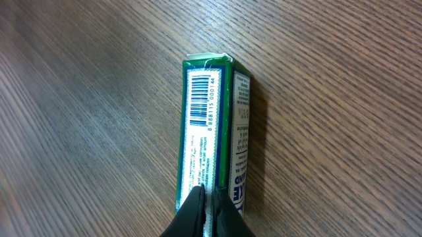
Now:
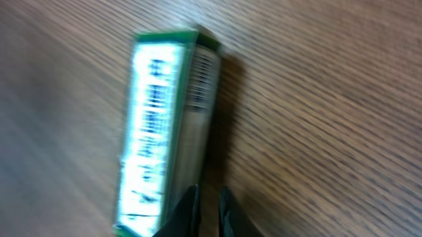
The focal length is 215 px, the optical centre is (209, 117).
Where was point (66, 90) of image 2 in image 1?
[144, 83]
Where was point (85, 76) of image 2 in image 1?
[168, 73]
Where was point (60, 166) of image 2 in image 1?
[128, 155]
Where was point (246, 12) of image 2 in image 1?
[363, 40]
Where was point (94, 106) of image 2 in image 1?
[175, 105]
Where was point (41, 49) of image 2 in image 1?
[122, 38]
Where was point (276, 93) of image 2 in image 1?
[383, 126]
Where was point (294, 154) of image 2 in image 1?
[393, 189]
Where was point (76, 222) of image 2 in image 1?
[139, 212]
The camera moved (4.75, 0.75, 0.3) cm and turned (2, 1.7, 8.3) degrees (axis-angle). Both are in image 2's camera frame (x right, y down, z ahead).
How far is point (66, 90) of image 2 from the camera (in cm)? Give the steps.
Match in image 1: (144, 83)
Lens distortion: small
Without the rotation = (144, 83) rotated by (-2, -1.7, -8.3) degrees = (134, 101)
Shift in x = 134 − 66 = 68 px
Pixels from centre = 134 − 209 = -75 px
Depth = (focal length × move right − pixels from centre × move ahead) ÷ shift = (215 × 4.75 − (-75) × 0.3) ÷ 68 = (1021.25 − (-22.5)) ÷ 68 = 1043.75 ÷ 68 = 15.3 cm
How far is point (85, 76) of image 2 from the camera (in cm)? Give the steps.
Match in image 1: (168, 73)
Lens distortion: small
Without the rotation = (168, 73) rotated by (-2, -1.7, -8.3) degrees = (156, 87)
Shift in x = 156 − 85 = 71 px
Pixels from centre = 156 − 209 = -53 px
Depth = (focal length × move right − pixels from centre × move ahead) ÷ shift = (215 × 4.75 − (-53) × 0.3) ÷ 71 = (1021.25 − (-15.9)) ÷ 71 = 1037.15 ÷ 71 = 14.6 cm
